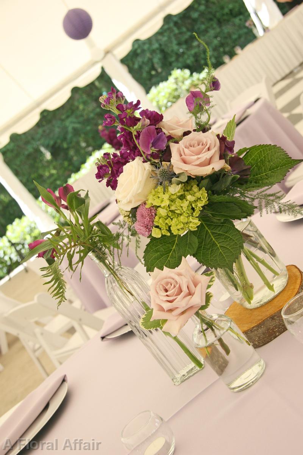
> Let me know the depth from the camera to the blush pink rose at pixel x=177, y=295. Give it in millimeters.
862 millimeters
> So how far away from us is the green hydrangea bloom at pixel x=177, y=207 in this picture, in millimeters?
894 millimeters
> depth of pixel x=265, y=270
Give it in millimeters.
998 millimeters
